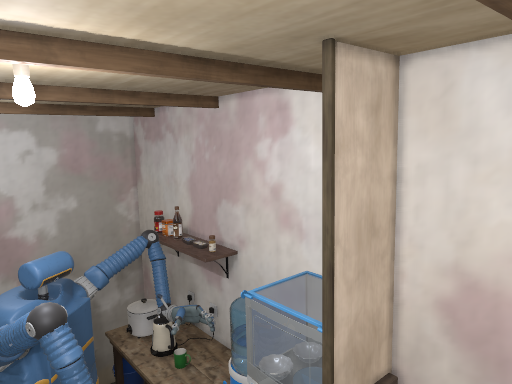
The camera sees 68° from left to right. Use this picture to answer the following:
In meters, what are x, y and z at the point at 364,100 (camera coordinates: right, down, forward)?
(0.342, -0.289, 1.205)

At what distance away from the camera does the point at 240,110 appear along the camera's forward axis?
7.316 feet

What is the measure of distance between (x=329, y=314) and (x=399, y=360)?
497mm

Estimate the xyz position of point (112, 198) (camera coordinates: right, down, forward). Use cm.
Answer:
(-126.1, 5.7, 335.5)

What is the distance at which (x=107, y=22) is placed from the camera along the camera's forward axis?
875 millimetres

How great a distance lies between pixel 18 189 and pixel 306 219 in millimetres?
2275

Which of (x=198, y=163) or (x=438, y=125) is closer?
(x=438, y=125)

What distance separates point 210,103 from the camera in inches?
92.47

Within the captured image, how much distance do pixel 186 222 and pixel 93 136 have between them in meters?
1.145

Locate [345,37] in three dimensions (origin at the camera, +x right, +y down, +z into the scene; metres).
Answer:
(0.247, -0.427, 1.055)

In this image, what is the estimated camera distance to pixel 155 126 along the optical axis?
308.6cm

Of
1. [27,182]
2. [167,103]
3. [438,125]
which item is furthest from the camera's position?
[27,182]

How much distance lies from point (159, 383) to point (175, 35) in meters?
1.995

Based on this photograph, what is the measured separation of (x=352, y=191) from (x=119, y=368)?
2.525 m

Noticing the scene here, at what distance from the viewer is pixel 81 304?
1.773 meters

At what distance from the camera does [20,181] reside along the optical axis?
2893 millimetres

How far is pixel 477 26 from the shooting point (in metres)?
0.979

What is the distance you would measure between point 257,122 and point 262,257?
0.774 m

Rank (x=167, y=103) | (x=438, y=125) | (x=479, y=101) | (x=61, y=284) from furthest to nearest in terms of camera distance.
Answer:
(x=167, y=103) → (x=61, y=284) → (x=438, y=125) → (x=479, y=101)

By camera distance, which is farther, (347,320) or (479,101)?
(347,320)

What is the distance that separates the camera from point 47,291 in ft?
5.516

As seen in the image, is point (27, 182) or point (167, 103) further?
point (27, 182)

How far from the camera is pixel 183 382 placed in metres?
2.233
